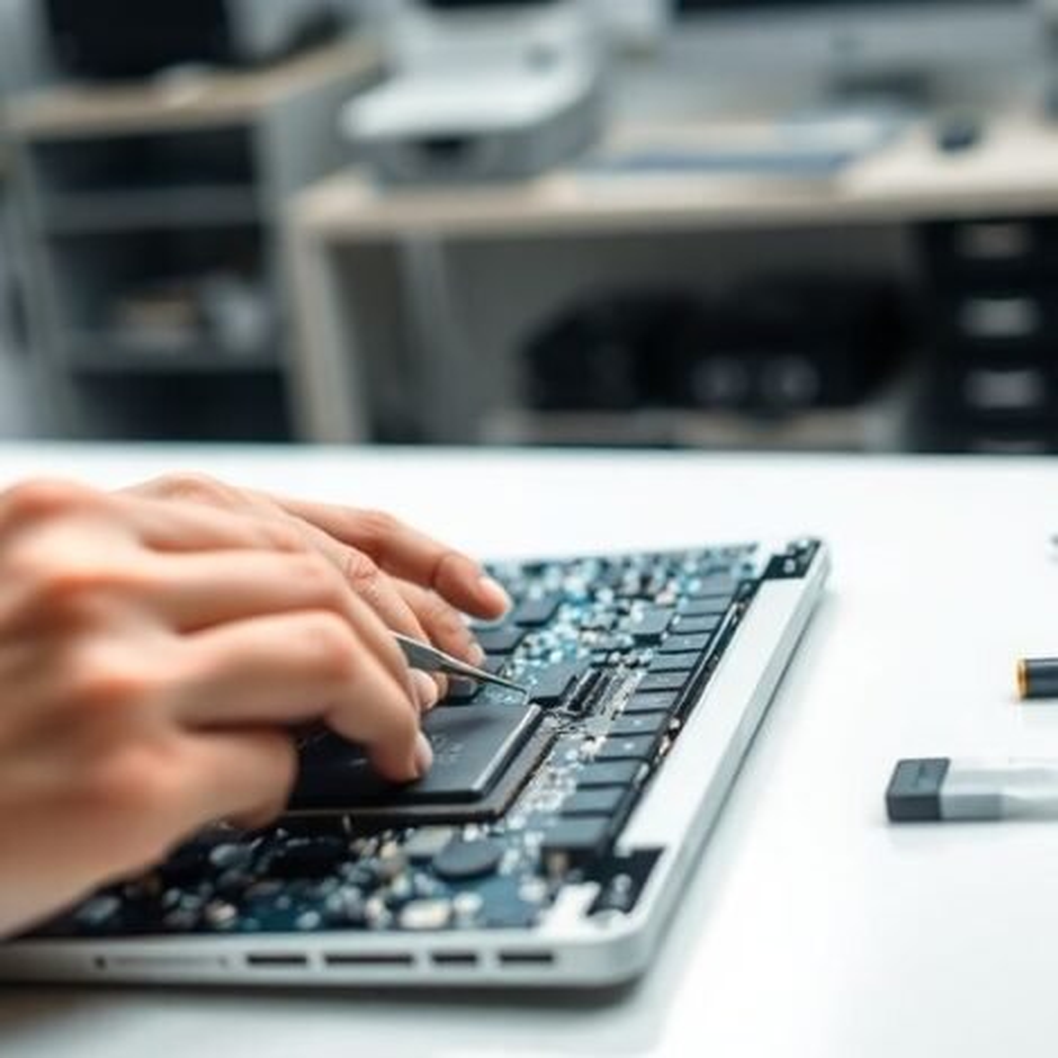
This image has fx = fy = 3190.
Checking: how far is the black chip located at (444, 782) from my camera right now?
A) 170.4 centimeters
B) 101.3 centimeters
B) 101.3 centimeters
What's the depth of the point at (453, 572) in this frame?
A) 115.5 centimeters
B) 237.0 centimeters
A) 115.5 centimeters
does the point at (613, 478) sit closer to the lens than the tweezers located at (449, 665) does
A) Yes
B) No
B) No
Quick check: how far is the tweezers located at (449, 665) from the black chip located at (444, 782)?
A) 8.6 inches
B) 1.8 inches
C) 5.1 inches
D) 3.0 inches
D) 3.0 inches
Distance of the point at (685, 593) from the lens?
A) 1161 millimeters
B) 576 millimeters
A) 1161 millimeters
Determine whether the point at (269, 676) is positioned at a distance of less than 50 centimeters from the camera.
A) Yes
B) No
B) No
